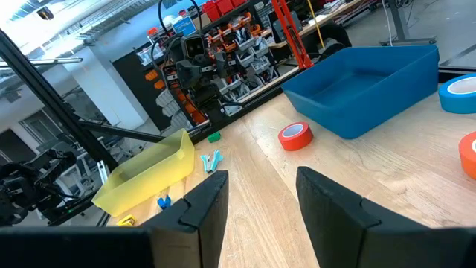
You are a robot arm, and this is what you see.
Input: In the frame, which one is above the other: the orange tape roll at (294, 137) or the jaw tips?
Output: The orange tape roll at (294, 137).
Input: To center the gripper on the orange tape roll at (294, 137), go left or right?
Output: Right.
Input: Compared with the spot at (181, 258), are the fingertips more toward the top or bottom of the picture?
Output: Top.
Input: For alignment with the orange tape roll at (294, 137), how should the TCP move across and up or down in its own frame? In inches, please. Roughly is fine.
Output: 3 inches to the right, 4 inches down.
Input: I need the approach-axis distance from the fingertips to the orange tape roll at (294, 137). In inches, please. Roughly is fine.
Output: 12 inches.
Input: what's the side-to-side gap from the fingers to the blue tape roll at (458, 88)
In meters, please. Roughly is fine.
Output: 0.28 meters to the right.
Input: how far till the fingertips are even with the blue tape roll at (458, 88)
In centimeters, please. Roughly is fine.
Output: 23 centimeters.
